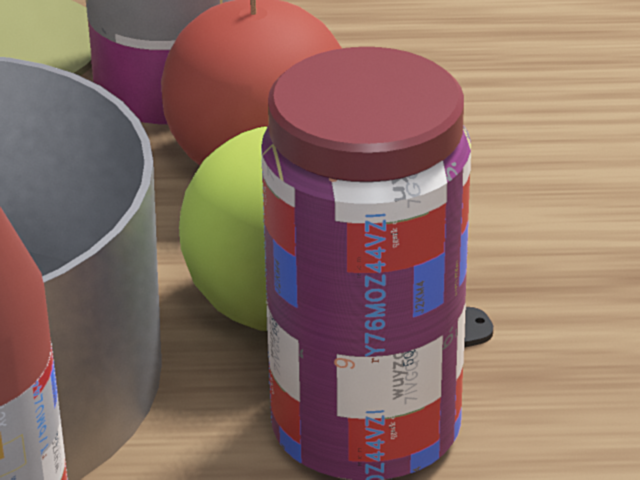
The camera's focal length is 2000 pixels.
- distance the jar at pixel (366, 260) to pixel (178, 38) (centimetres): 24
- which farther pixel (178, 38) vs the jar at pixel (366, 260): pixel (178, 38)
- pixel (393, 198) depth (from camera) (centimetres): 65
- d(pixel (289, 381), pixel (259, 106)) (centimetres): 17
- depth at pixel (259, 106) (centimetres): 84
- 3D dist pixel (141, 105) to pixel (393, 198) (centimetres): 30
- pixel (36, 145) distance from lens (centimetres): 81
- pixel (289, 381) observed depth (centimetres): 71
